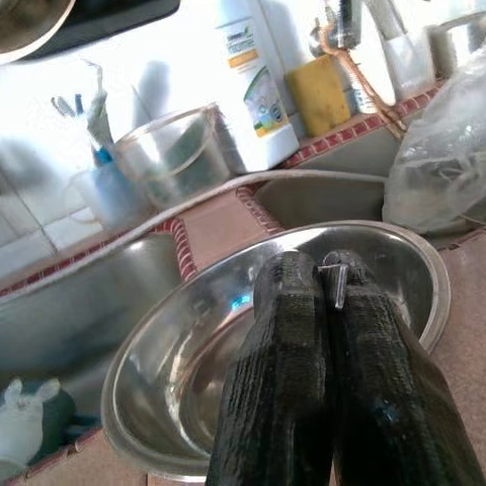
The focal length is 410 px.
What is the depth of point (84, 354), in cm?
50.9
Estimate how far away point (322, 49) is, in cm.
55.0
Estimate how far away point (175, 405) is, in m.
0.191
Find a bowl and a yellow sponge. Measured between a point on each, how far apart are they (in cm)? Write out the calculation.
Bowl: at (162, 387), depth ≈ 19.8 cm
Yellow sponge: at (316, 85), depth ≈ 55.0 cm
Gap in the image plane ≈ 29.9 cm
Depth gap = 55.0 - 19.8 = 35.2 cm
Straight-line distance = sqrt(gap in the image plane^2 + depth gap^2) = sqrt(29.9^2 + 35.2^2) = 46.2 cm
